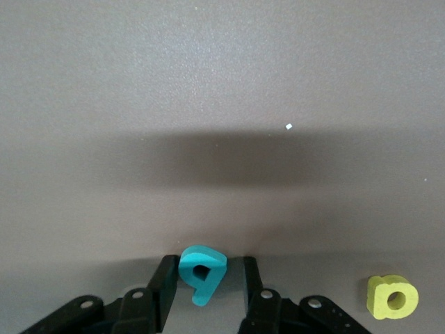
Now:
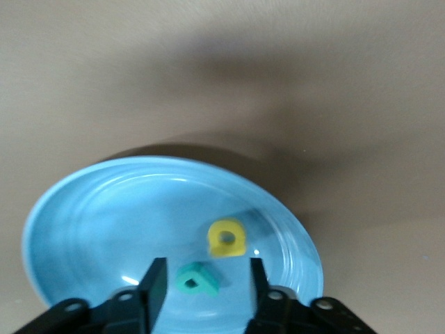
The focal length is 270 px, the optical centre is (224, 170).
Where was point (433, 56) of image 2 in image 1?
out of view
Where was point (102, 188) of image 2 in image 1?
out of view
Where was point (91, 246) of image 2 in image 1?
out of view
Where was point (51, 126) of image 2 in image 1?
out of view
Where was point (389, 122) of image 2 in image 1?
out of view
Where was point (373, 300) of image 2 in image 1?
out of view
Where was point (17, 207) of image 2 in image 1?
out of view
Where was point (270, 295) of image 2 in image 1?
on the gripper
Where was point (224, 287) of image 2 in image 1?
out of view
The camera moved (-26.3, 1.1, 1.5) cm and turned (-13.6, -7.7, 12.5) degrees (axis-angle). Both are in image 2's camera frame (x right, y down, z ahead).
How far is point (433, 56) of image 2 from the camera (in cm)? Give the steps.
In image 1: out of view, so can't triangulate
Depth: about 13.2 cm
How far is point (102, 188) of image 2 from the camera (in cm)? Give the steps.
In image 1: out of view, so can't triangulate
Depth: about 16.7 cm
